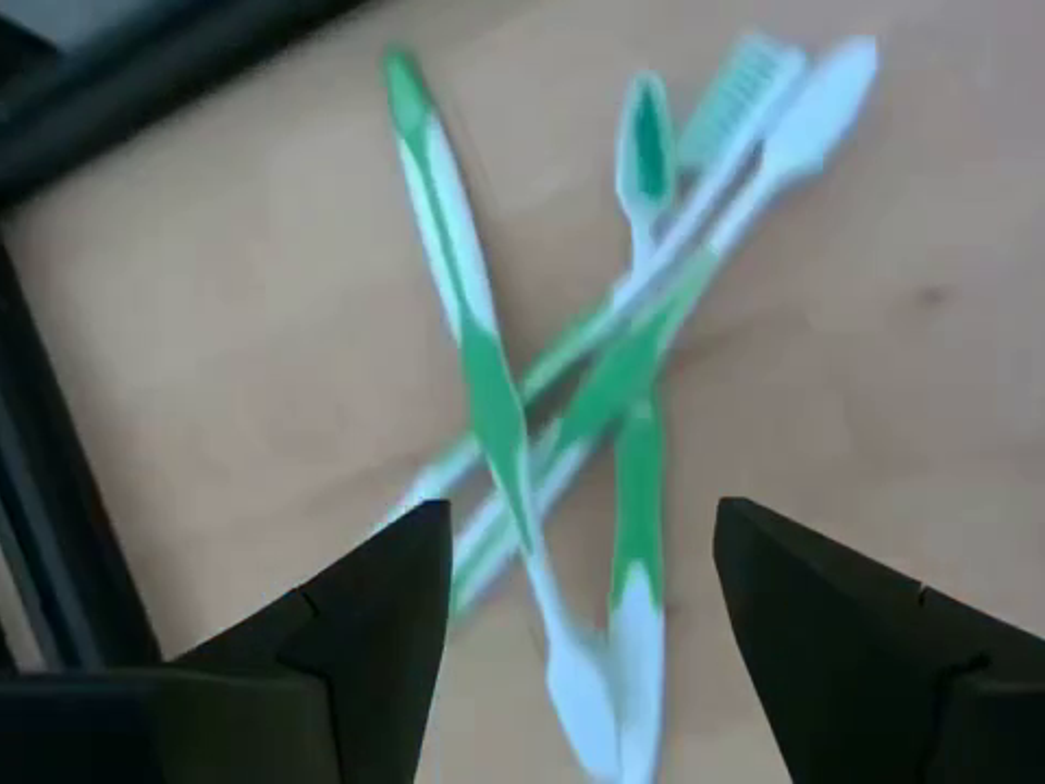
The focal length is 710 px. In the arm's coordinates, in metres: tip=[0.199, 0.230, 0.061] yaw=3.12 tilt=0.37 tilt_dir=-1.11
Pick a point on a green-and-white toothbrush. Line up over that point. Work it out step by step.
Green-and-white toothbrush: at (580, 676)
Where the gripper would land: (606, 464)
Offset right in the image ≈ -0.007 m
Offset up in the image ≈ -0.057 m
Image right, in the arm's axes = (cos(yaw), sin(yaw)) = (cos(3.12), sin(3.12)) = (-1.000, 0.022)
Image up, in the arm's axes = (-sin(yaw), cos(yaw)) = (-0.022, -1.000)
Move = offset right × image right + offset up × image up = -0.007 × (-1.000, 0.022) + (-0.057) × (-0.022, -1.000) = (0.008, 0.057) m
Target = tip + move = (0.199, 0.230) + (0.008, 0.057) = (0.207, 0.287) m
Length of the move = √(0.008² + 0.057²) = 0.058 m
Lined up before moving (within 0.02 m)? 0.058 ≥ 0.02, so no
